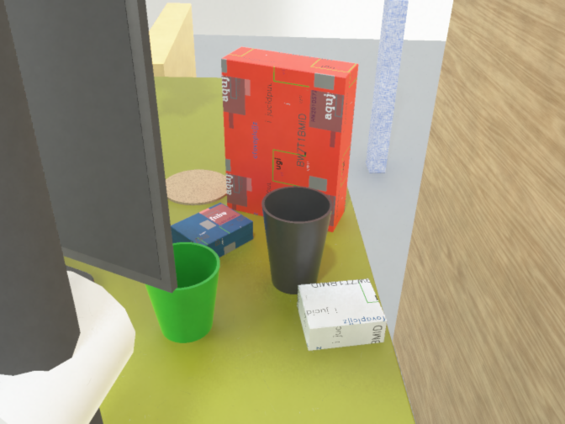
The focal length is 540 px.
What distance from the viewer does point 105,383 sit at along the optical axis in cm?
30.4

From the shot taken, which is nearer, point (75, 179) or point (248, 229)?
point (75, 179)

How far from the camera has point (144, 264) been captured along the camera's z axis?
1.473 ft

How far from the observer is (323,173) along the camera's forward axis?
2.293 ft

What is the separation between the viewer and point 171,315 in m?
0.537

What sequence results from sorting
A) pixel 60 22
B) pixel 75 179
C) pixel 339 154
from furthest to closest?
pixel 339 154 → pixel 75 179 → pixel 60 22

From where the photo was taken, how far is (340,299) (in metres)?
0.577

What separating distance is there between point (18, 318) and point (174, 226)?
449mm

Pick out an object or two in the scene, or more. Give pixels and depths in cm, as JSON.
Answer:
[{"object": "cup", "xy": [294, 238], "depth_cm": 57.7}, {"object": "box", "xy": [340, 314], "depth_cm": 55.8}]

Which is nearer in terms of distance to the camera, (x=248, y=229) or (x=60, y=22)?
(x=60, y=22)

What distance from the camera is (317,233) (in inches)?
22.90

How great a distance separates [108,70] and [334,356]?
0.349 meters

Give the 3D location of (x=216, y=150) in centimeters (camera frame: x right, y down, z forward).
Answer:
(-11.5, -10.8, 94.9)

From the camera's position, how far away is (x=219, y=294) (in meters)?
0.631

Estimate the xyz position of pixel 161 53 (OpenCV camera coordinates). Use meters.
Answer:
(-0.350, -0.458, 1.580)

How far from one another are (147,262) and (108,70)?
0.519ft

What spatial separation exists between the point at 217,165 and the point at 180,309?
0.409 m

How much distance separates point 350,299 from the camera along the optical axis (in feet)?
1.896
